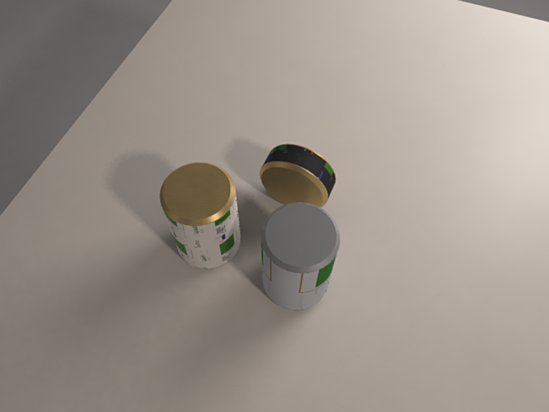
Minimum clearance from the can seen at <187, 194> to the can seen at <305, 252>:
0.04 m
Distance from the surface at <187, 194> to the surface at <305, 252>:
0.13 m
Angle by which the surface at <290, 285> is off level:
90°
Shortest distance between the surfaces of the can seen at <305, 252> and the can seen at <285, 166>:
0.05 m
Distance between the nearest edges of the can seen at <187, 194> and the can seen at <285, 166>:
0.05 m
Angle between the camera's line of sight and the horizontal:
59°
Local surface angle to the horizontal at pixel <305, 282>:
90°
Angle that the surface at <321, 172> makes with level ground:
42°
